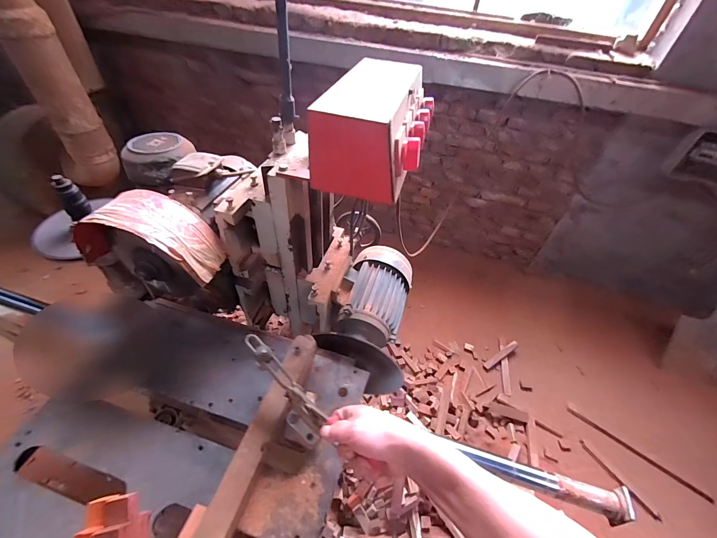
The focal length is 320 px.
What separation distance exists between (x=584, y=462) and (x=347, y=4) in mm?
2205

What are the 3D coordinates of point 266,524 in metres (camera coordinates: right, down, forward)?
(-0.132, 0.366, 0.461)

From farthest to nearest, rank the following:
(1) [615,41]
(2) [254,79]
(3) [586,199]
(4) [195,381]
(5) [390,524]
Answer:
(2) [254,79], (3) [586,199], (1) [615,41], (5) [390,524], (4) [195,381]

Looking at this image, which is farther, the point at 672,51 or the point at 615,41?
the point at 615,41

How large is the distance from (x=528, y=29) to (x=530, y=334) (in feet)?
4.395

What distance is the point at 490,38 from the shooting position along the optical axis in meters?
1.317

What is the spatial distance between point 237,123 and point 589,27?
1.856 metres

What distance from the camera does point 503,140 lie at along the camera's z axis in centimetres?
151.2

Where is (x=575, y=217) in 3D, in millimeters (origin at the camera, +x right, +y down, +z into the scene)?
(1118, -263, 1660)

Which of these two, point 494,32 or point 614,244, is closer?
point 494,32

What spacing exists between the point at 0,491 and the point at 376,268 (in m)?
0.743

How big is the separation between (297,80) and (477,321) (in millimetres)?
1474

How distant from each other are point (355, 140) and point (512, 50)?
1.214 m

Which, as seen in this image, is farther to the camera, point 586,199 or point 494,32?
point 586,199

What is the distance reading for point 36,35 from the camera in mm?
1310

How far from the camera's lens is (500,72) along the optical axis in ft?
4.327

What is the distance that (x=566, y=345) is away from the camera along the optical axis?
1.606 metres

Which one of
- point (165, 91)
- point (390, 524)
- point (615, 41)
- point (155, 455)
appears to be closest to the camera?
point (155, 455)

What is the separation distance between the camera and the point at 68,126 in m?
1.532

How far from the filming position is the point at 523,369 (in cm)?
150.0

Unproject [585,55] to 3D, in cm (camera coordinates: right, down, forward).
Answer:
(87.1, -82.0, 123.9)

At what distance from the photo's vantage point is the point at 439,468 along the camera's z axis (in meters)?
0.350

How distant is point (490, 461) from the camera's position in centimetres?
59.5
